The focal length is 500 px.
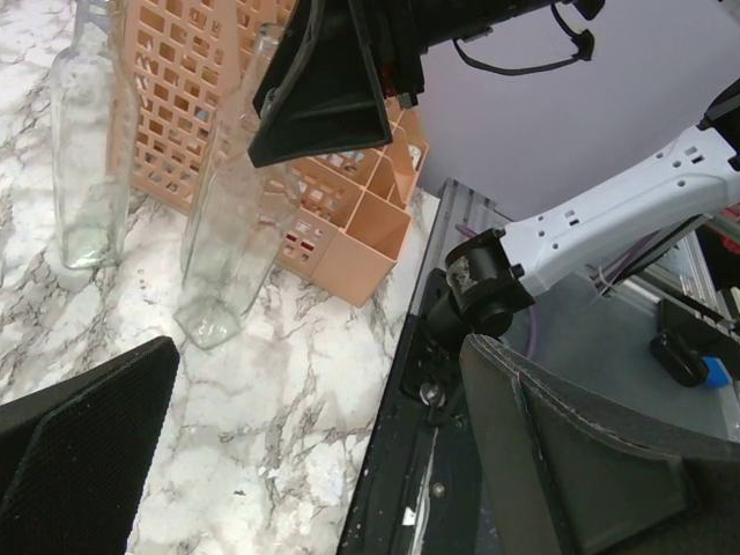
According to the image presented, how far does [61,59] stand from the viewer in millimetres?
322

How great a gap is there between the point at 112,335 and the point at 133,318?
25 millimetres

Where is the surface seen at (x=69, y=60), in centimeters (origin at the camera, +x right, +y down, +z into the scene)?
(-19.8, -14.3, 31.8)

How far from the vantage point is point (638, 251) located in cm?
77.0

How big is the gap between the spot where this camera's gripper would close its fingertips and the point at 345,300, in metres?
0.425

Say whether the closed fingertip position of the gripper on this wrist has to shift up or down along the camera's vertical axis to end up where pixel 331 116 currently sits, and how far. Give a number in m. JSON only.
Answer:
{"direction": "up", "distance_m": 0.105}

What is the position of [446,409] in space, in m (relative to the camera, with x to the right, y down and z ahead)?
(0.081, 0.141, 0.536)

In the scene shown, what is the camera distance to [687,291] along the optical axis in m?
0.946

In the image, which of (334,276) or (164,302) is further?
(334,276)

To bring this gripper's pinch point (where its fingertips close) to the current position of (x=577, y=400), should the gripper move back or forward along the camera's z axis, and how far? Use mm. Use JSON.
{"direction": "back", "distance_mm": 52}

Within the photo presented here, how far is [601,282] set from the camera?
819 mm

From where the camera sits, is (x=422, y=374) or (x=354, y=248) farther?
(x=422, y=374)

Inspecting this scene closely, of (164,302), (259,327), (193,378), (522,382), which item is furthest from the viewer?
(259,327)

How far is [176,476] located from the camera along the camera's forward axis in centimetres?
38.5

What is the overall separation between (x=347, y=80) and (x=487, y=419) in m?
0.185

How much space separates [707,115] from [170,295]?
500mm

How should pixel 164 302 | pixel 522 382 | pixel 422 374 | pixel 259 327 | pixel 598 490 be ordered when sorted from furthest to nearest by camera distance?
pixel 422 374 > pixel 259 327 > pixel 164 302 > pixel 522 382 > pixel 598 490

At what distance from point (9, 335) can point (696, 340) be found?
0.907 metres

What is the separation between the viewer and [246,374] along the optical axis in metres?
0.465

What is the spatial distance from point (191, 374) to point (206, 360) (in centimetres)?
2.0

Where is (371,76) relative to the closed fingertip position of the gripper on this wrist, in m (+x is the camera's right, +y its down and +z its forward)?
(0.016, -0.117, 0.093)

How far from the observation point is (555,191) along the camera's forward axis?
790 millimetres

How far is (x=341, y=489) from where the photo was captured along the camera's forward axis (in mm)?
440

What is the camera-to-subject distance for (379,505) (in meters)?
0.448

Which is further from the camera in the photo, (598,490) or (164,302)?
(164,302)

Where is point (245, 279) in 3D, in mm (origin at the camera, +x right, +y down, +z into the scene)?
(-106, 2, 422)

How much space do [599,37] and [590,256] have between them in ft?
1.098
